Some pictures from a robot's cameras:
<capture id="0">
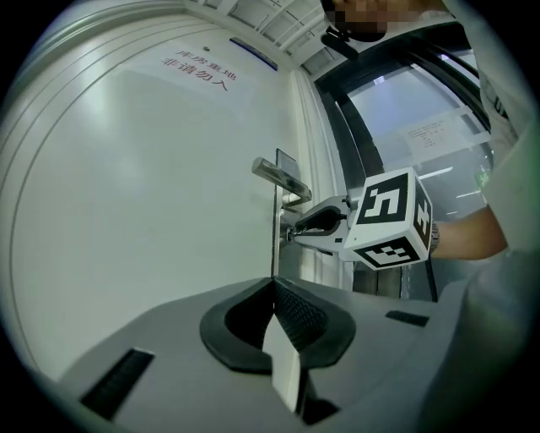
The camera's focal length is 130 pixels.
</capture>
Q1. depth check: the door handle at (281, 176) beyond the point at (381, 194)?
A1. yes

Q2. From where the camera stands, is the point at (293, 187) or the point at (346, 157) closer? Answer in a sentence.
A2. Between the point at (346, 157) and the point at (293, 187), the nearer to the camera turns out to be the point at (293, 187).

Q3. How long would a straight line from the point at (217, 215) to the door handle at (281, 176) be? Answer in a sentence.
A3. distance from the point at (217, 215) to the door handle at (281, 176) is roughly 106 millimetres

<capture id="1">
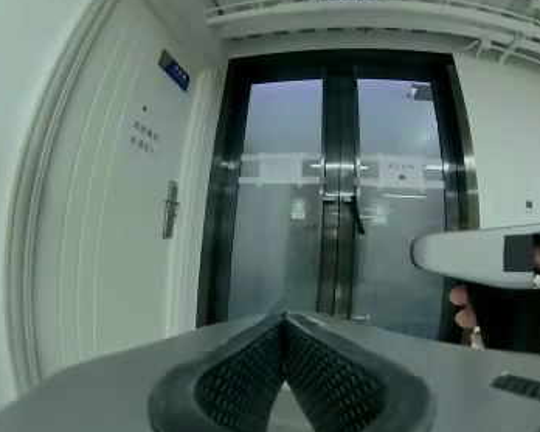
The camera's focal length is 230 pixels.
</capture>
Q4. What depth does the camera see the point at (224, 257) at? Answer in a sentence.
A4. The point at (224, 257) is at a depth of 1690 millimetres.

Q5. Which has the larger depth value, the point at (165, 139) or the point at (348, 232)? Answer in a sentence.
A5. Comparing the point at (165, 139) with the point at (348, 232), the object at greater depth is the point at (348, 232).

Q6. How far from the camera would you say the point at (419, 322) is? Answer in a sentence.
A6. The distance from the camera to the point at (419, 322) is 1311 millimetres.

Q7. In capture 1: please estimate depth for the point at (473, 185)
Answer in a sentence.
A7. The distance from the camera to the point at (473, 185) is 1209 millimetres.

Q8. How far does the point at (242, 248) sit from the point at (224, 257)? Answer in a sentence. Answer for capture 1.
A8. The point at (242, 248) lies at a distance from the point at (224, 257) of about 158 millimetres.

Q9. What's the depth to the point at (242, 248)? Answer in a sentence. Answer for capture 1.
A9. The distance between the lens and the point at (242, 248) is 1670 millimetres.

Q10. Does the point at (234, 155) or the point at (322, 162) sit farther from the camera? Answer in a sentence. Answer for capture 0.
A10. Out of the point at (234, 155) and the point at (322, 162), the one further from the camera is the point at (322, 162).

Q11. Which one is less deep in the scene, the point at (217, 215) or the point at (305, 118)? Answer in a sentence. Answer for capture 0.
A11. In the depth comparison of the point at (217, 215) and the point at (305, 118), the closer one is the point at (217, 215).

